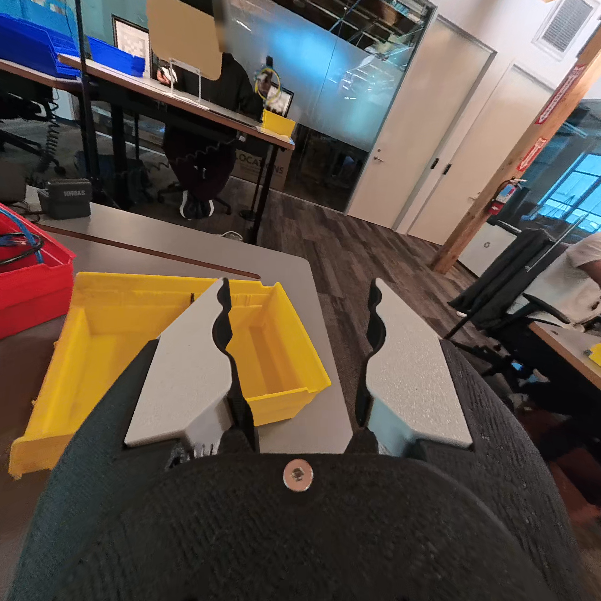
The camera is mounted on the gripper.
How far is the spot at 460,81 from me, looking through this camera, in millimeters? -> approx. 3255 millimeters
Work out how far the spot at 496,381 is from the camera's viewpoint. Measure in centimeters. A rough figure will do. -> approx. 186 centimeters
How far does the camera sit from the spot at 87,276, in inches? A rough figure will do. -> approx. 13 inches
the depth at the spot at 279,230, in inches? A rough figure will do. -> approx. 107 inches
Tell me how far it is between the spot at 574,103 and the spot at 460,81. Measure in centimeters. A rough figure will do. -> approx. 143 centimeters
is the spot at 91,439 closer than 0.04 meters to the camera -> no
